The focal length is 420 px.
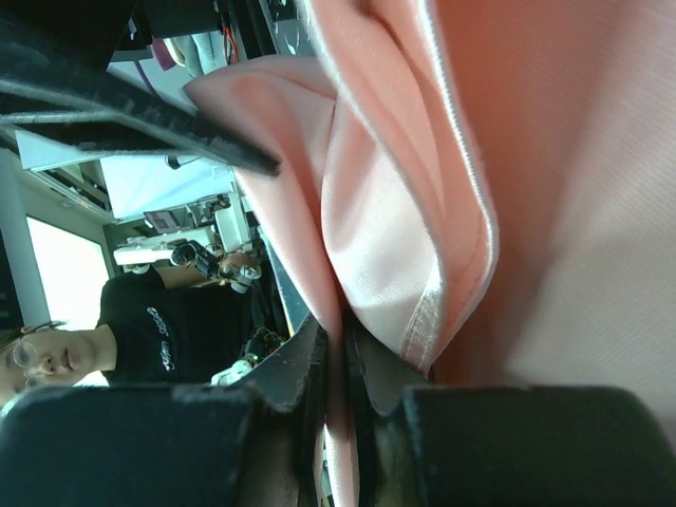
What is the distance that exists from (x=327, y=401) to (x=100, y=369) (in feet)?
3.516

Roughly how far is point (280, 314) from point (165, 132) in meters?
0.986

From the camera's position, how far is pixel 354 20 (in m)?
0.079

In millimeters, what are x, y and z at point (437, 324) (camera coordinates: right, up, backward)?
(21, -15, -90)

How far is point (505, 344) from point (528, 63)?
2.22 inches

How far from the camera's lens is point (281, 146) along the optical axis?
10.9 centimetres

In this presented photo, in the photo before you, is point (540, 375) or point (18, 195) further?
point (18, 195)

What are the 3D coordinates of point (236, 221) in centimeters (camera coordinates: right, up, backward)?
(-25.8, 8.9, -100.6)

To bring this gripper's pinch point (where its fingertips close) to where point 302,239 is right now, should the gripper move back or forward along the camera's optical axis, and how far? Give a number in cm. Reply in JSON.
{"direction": "back", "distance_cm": 3.7}

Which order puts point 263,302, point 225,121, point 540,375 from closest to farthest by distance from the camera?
point 540,375 → point 225,121 → point 263,302

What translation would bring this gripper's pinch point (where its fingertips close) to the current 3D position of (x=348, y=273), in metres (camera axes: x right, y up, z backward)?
(0.003, 0.015, 0.041)

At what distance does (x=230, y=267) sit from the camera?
3.535 feet

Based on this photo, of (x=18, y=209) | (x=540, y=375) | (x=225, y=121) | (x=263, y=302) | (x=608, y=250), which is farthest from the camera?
(x=18, y=209)

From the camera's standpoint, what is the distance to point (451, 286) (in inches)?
3.50

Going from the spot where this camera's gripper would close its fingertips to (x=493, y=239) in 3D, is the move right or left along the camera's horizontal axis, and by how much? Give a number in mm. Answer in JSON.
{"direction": "right", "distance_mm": 31}

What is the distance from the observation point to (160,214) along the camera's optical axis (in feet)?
9.419

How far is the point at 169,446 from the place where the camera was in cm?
3.3

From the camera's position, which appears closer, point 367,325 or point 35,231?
point 367,325

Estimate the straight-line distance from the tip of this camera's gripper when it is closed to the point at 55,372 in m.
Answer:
0.974

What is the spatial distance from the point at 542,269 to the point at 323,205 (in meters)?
0.057

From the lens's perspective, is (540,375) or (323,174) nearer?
(540,375)

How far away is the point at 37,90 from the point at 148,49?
0.268 metres

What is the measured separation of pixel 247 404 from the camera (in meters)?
0.040

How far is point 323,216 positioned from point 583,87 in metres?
0.067

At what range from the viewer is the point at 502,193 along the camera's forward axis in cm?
7.7

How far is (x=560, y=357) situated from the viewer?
74 millimetres

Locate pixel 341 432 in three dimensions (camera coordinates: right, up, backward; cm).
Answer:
(0.0, -4.6, -11.0)
